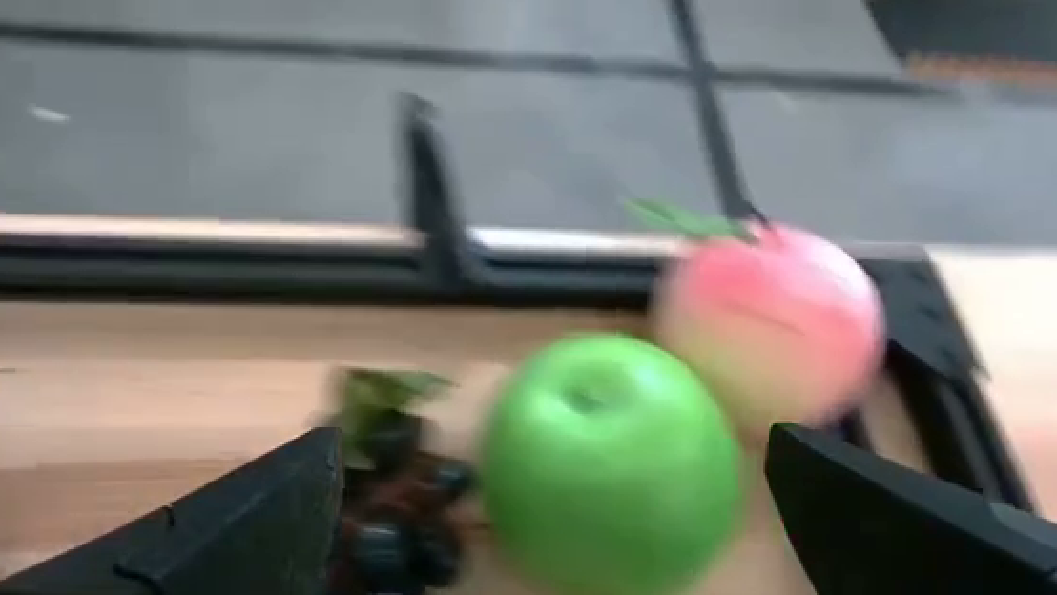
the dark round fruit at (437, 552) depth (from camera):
18.5 centimetres.
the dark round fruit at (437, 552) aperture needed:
1.6 centimetres.
